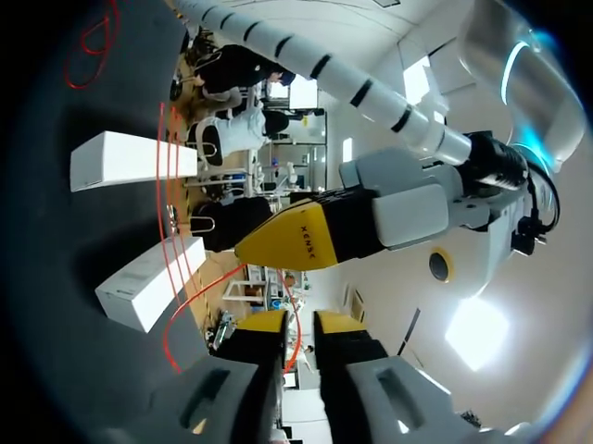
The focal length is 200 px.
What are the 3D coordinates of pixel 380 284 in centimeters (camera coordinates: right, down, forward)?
(133.1, 98.6, 301.5)

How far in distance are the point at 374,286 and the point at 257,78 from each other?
11.361ft

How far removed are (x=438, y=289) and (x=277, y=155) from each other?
5.20m

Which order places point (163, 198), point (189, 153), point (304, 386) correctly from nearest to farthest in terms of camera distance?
point (189, 153) < point (163, 198) < point (304, 386)

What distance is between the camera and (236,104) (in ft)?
5.15

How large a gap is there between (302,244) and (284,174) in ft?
11.27

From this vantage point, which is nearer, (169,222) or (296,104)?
(169,222)

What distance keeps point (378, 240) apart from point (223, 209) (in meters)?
1.45

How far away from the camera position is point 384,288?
283.4 cm

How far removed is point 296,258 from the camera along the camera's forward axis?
8.3cm

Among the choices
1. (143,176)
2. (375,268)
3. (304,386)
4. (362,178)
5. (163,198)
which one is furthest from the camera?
(304,386)

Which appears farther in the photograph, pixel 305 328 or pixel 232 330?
pixel 305 328

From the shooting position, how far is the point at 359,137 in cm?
379.7

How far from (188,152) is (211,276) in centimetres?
260.5

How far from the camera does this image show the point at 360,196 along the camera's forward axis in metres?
0.07

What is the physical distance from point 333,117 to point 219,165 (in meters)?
5.13

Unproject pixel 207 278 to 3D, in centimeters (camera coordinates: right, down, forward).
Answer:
(-128.0, 71.6, 236.6)

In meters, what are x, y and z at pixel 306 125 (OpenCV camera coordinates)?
(0.142, -3.073, 5.397)

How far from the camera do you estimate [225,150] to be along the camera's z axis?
48.56 inches

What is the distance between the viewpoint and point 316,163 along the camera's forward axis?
5638 millimetres

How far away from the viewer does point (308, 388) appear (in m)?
4.02

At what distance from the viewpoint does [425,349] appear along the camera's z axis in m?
1.61

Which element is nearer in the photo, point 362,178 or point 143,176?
point 362,178
